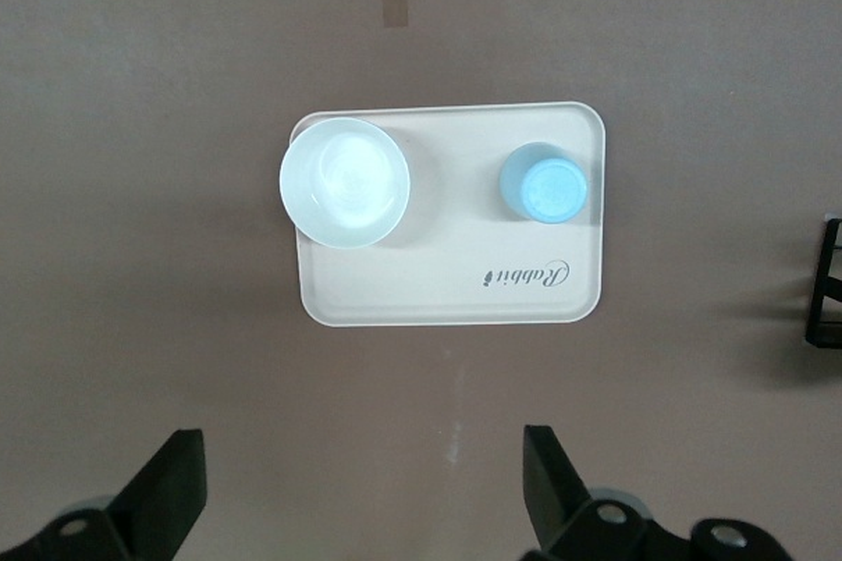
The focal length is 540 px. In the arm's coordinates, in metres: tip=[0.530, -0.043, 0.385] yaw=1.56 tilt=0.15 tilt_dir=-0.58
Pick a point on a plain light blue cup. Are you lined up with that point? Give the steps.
Plain light blue cup: at (543, 185)
Spot straight below the gripper: (421, 212)
Offset right in the image ≈ 0.104 m
Offset up in the image ≈ 0.039 m
Image right, in the arm's axes = (cos(yaw), sin(yaw)) = (cos(1.56), sin(1.56)) = (0.011, 1.000)
Image up, in the arm's axes = (-sin(yaw), cos(yaw)) = (-1.000, 0.011)
Move = offset right · image right + offset up · image up = 0.104 · (0.011, 1.000) + 0.039 · (-1.000, 0.011) = (-0.038, 0.104) m
New position = tip + move = (0.530, -0.043) + (-0.038, 0.104) = (0.492, 0.061) m
Distance to move = √((-0.038)² + 0.104²) = 0.111 m
Lined up (within 0.02 m)? 0.111 ≥ 0.02, so no
